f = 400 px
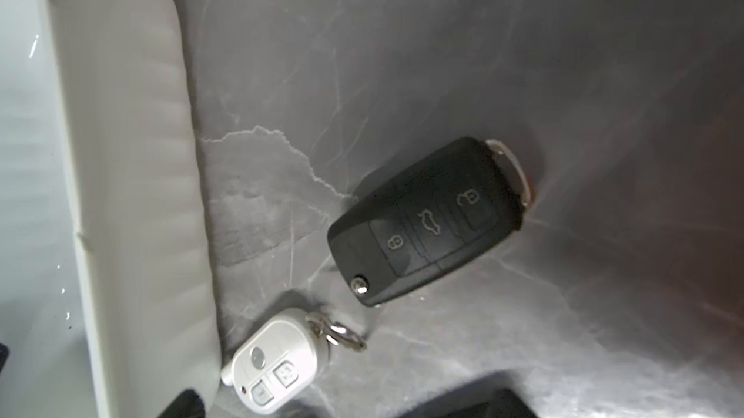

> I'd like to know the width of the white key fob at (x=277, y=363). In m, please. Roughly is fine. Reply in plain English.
0.03 meters wide.
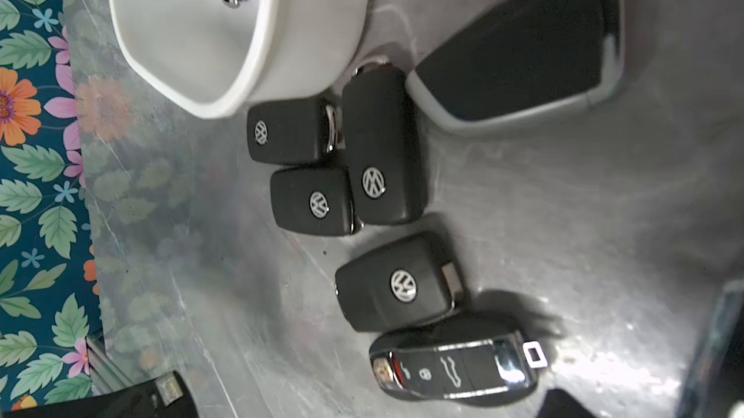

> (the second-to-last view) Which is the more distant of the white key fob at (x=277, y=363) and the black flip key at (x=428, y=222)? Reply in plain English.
The more distant is the white key fob.
